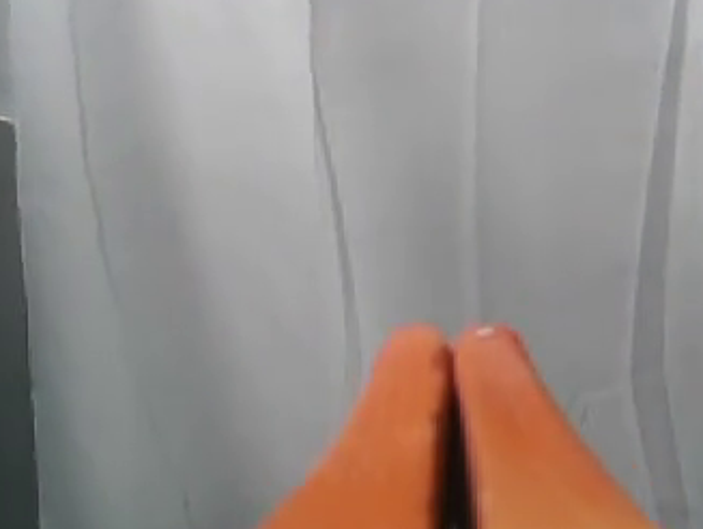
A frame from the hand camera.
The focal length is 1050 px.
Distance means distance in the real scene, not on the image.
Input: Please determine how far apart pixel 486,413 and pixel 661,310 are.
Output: 0.576 m.
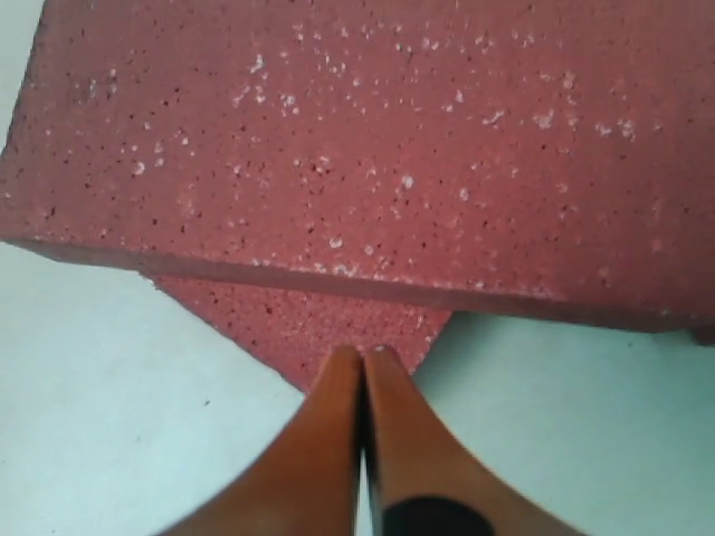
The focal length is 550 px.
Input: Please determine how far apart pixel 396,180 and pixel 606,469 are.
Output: 0.172 m.
